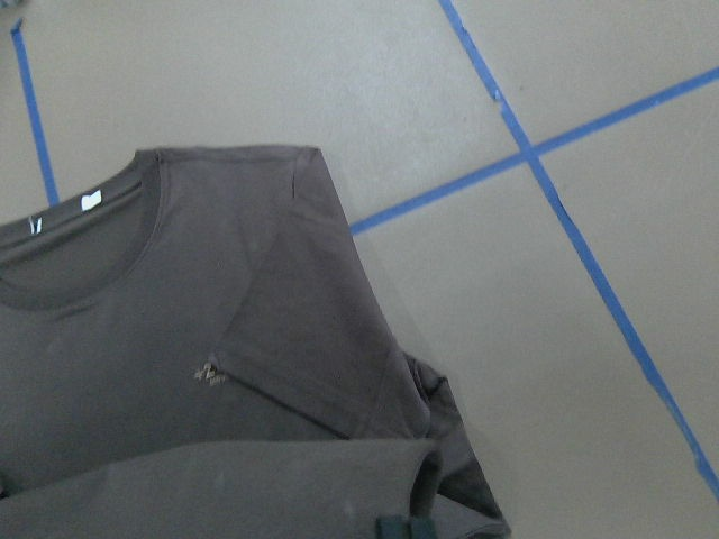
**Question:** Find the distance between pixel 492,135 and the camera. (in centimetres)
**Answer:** 43.6 cm

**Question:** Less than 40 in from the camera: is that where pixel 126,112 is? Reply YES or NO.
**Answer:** YES

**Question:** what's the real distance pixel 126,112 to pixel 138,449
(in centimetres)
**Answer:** 30.3 cm

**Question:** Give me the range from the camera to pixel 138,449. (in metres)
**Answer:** 0.398 m

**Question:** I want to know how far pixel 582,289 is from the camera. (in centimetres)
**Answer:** 39.2 cm

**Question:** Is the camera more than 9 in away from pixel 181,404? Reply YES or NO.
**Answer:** YES

